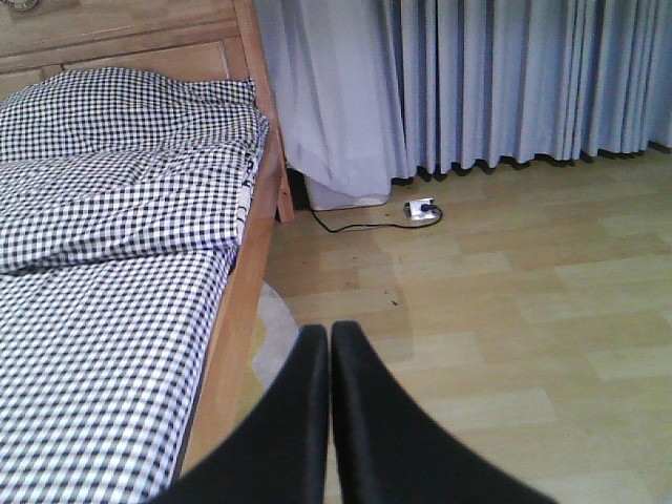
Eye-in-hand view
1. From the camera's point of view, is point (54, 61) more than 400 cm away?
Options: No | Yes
No
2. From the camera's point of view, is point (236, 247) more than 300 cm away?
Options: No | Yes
No
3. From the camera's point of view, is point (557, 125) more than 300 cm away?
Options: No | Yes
No
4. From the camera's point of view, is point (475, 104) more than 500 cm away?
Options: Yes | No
No
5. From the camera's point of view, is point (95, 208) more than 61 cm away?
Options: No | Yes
Yes
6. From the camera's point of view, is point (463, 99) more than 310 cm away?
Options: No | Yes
No
